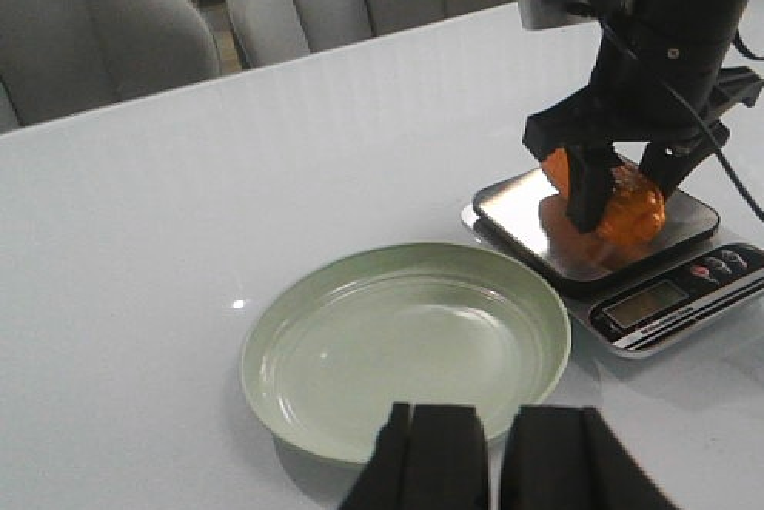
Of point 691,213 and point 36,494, point 691,213 is higher.
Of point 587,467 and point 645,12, point 645,12 is lower.
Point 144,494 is 0 inches above the work surface.
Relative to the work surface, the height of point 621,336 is 1 inch.
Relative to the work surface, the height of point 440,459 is 10 inches.
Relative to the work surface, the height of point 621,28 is 7 inches.
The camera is 13 inches above the work surface.
